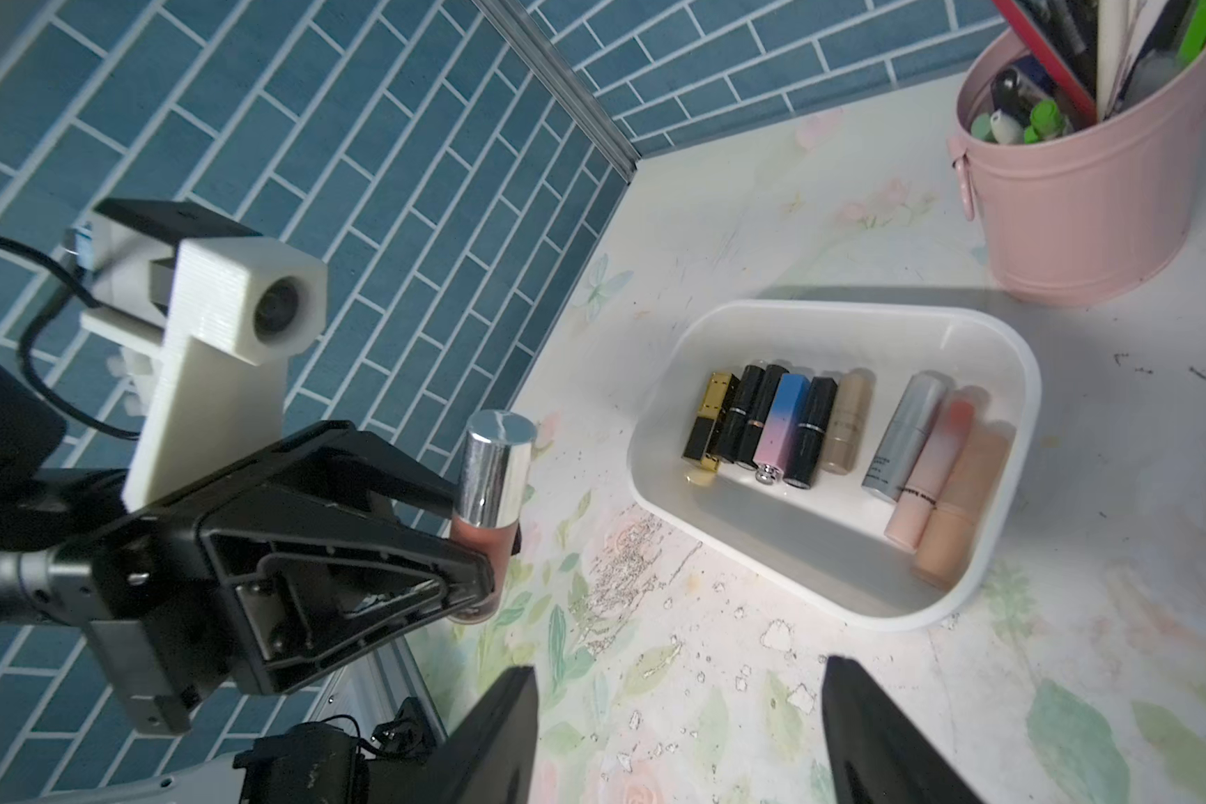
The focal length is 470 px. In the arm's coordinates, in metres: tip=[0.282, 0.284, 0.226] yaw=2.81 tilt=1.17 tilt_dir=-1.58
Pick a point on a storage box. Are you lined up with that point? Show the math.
Storage box: at (846, 309)
Where the gripper would land, going straight down: (931, 731)
Gap right in the picture ≈ 0.025 m (as if seen from straight overhead; perspective puts the point's pixel left of the landing spot)
Gap up in the picture ≈ 0.211 m
Picture right, in the arm's axes = (cos(yaw), sin(yaw)) = (cos(2.81), sin(2.81)) = (-0.946, 0.326)
Picture up, in the arm's axes = (-sin(yaw), cos(yaw)) = (-0.326, -0.946)
Move = gap right · picture right + gap up · picture up = 0.025 · (-0.946, 0.326) + 0.211 · (-0.326, -0.946) = (-0.092, -0.191) m
New position = tip + move = (0.282, 0.284) + (-0.092, -0.191) = (0.190, 0.093) m
Length of the move = √((-0.092)² + (-0.191)²) = 0.212 m
Lined up (within 0.02 m)? 0.212 ≥ 0.02, so no
